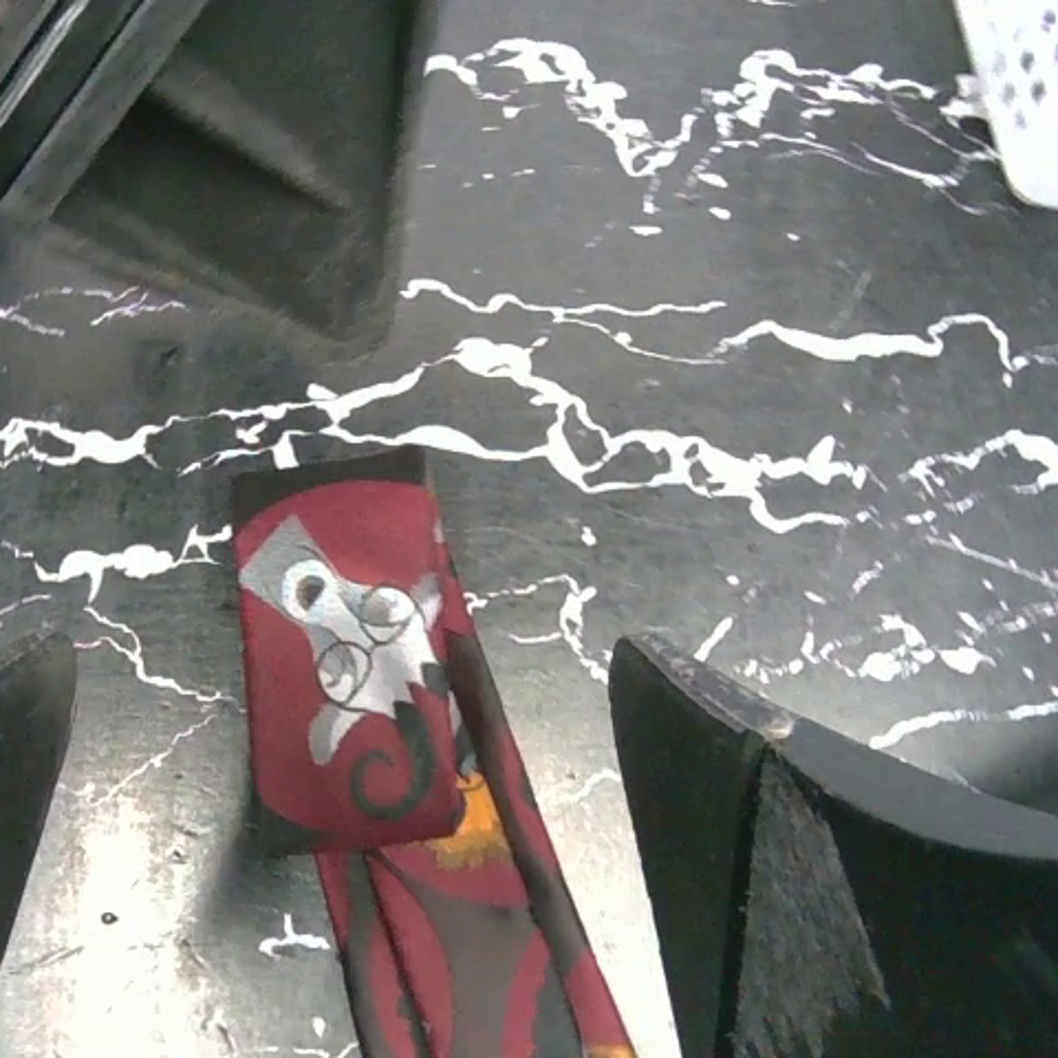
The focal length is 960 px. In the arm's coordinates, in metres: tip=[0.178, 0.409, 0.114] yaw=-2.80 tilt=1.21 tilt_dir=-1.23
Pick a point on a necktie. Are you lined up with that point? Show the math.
Necktie: pixel (395, 792)
Going straight down, the gripper lands at: (344, 703)
Offset right in the image ~ 0.010 m
Offset up in the image ~ -0.017 m
Image right, in the arm's axes = (cos(yaw), sin(yaw)) = (cos(-2.80), sin(-2.80)) = (-0.942, -0.335)
Image up, in the arm's axes = (-sin(yaw), cos(yaw)) = (0.335, -0.942)
Move = offset right * image right + offset up * image up = 0.010 * (-0.942, -0.335) + (-0.017) * (0.335, -0.942) = (-0.015, 0.013) m
New position = tip + move = (0.178, 0.409) + (-0.015, 0.013) = (0.163, 0.422) m
Length of the move = sqrt((-0.015)**2 + 0.013**2) = 0.01985 m
Lined up (within 0.02 m)? 0.01985 < 0.02, so yes
